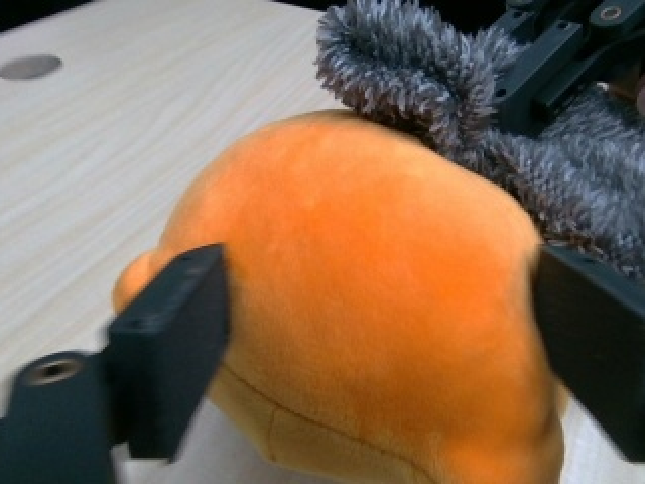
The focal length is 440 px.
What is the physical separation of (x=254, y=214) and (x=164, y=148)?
0.775 ft

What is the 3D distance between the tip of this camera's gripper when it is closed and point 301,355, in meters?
0.035

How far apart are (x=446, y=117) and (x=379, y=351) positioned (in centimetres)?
6.5

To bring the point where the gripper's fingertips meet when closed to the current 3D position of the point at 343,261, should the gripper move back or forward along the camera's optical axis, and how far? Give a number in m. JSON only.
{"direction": "back", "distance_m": 0.028}

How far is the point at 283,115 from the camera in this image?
332mm

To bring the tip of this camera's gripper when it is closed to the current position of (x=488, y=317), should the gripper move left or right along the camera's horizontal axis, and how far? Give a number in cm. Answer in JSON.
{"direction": "right", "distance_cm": 1.7}

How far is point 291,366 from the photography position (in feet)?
0.289

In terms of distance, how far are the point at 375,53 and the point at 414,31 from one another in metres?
0.011

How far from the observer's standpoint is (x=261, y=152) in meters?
0.099

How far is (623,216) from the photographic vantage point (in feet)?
0.388

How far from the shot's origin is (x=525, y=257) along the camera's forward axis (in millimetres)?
88

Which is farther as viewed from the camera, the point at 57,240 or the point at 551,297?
the point at 57,240

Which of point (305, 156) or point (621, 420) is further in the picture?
point (305, 156)

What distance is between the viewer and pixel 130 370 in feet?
0.208

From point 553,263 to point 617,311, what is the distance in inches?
0.65

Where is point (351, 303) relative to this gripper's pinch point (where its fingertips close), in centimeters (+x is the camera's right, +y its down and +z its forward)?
(-0.9, 0.4, -2.9)

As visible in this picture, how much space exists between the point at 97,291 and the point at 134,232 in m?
0.041

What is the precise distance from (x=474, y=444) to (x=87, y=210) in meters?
0.250

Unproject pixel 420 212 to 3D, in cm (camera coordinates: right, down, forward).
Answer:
(1.9, -0.6, 8.5)

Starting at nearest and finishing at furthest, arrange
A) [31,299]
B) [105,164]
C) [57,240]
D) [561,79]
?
1. [561,79]
2. [31,299]
3. [57,240]
4. [105,164]

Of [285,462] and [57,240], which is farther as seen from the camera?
[57,240]

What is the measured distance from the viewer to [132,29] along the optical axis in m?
0.448

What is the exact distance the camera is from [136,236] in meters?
0.245

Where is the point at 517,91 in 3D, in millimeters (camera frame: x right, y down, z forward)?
(53, -41, 116)

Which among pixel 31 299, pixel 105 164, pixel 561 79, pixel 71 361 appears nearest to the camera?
pixel 71 361

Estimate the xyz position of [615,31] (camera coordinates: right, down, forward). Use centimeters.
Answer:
(8.2, -5.9, 11.7)

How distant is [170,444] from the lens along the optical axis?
67 millimetres
